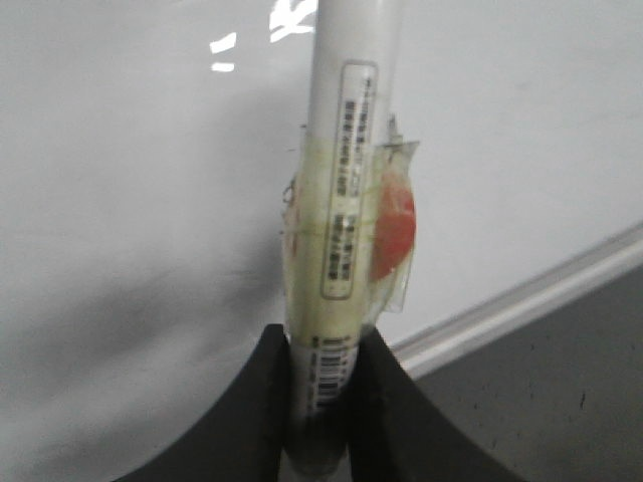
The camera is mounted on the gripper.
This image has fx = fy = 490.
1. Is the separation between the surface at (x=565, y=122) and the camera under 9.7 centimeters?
No
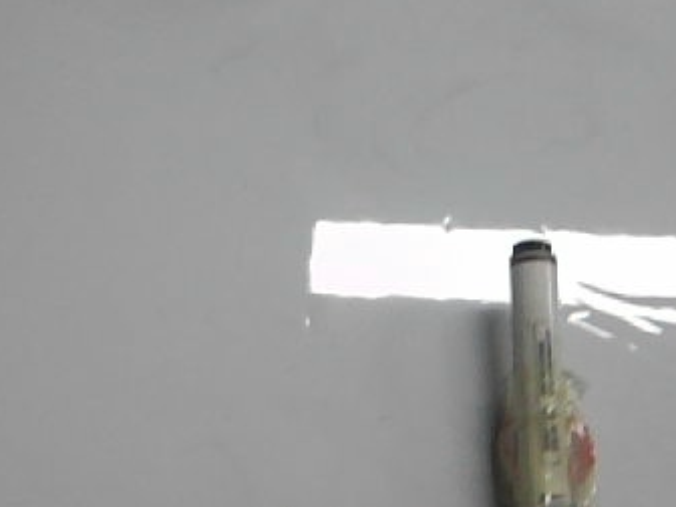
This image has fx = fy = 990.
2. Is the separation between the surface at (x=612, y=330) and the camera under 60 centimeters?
Yes
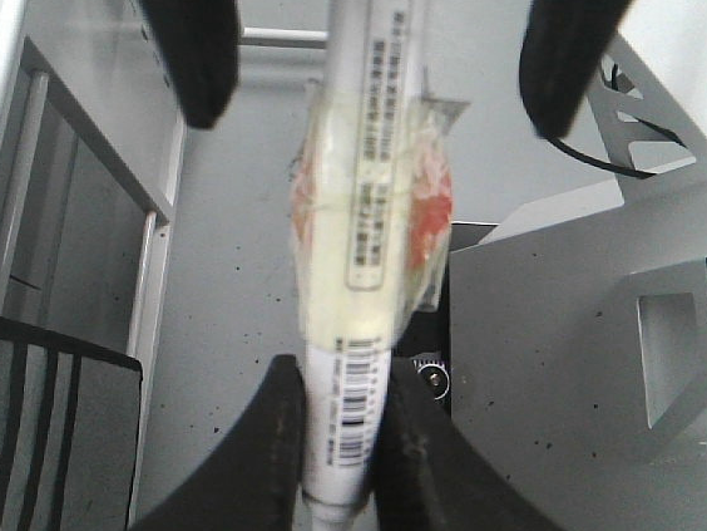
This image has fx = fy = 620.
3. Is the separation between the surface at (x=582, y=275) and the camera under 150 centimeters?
Yes
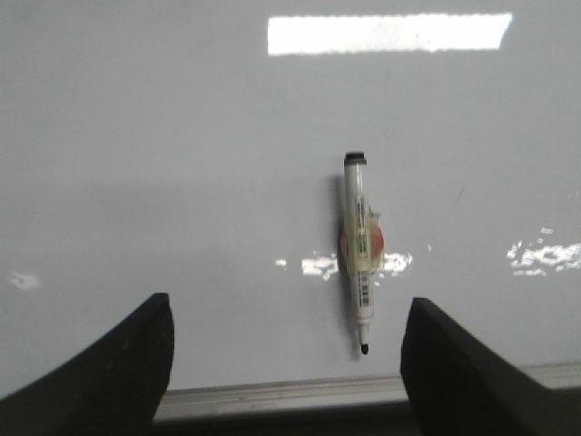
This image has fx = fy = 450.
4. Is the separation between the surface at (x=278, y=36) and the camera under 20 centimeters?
No
